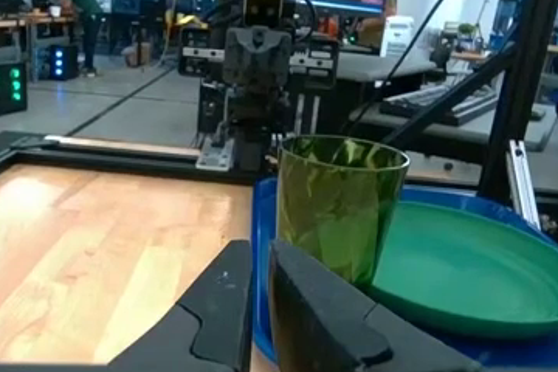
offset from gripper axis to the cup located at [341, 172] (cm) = right: 7, then down: 5
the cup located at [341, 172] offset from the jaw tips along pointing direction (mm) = 202
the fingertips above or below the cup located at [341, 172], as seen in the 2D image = below
